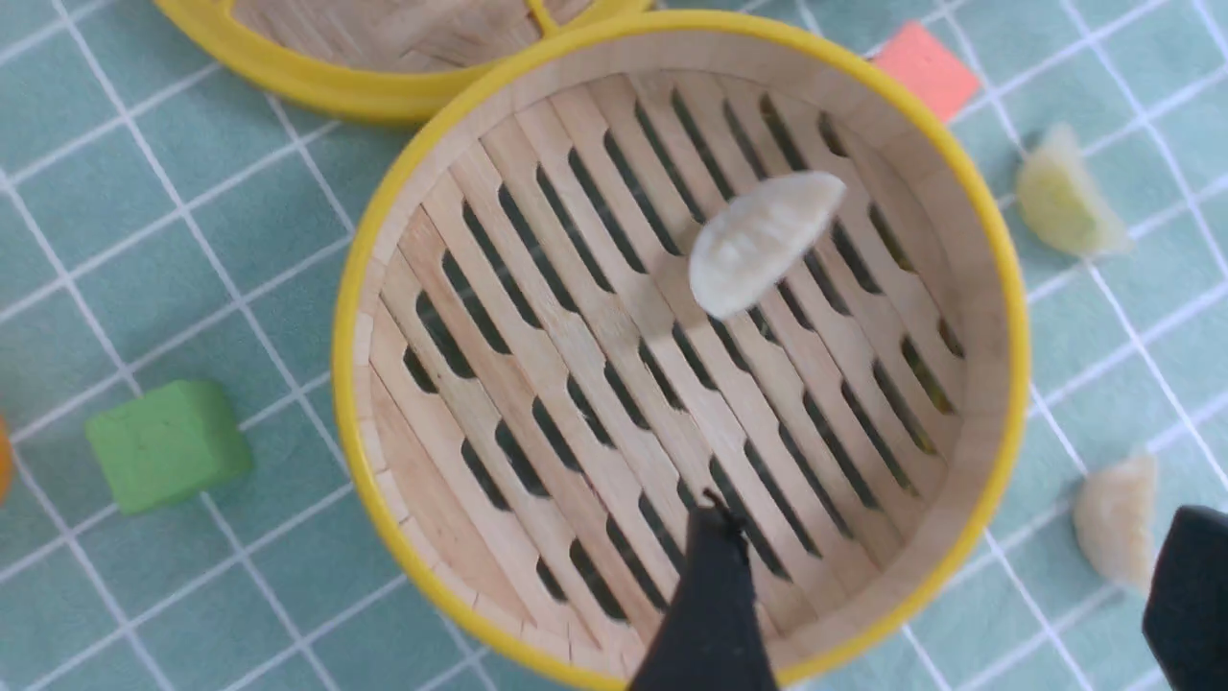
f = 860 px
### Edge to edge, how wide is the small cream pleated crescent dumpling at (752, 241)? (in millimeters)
31 millimeters.

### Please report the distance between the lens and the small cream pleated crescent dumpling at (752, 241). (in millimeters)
313 millimeters.

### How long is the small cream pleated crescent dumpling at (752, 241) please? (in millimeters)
65 millimeters.

